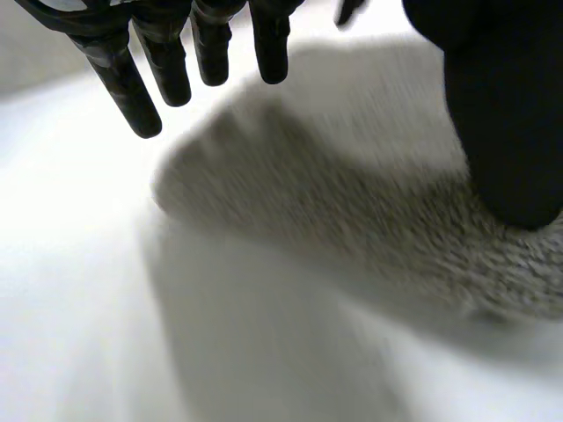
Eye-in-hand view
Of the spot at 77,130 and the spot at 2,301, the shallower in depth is the spot at 2,301.
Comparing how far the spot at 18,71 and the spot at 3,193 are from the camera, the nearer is the spot at 3,193.
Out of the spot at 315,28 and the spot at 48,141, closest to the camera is the spot at 48,141.
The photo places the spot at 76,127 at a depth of 14.4 in.
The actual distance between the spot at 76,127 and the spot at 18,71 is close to 12.1 in.
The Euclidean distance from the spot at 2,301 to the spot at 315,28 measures 19.3 in.
